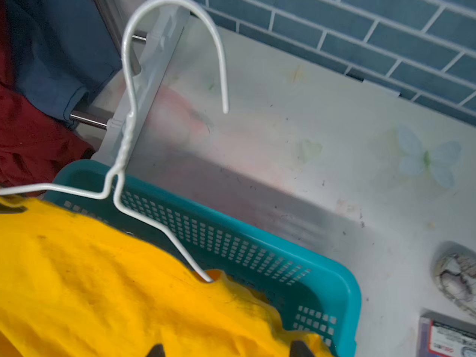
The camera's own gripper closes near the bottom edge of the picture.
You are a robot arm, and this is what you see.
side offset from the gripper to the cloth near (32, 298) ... left by 16.1 centimetres
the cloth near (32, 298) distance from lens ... 21.2 centimetres
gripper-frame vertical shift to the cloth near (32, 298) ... down by 7.0 centimetres
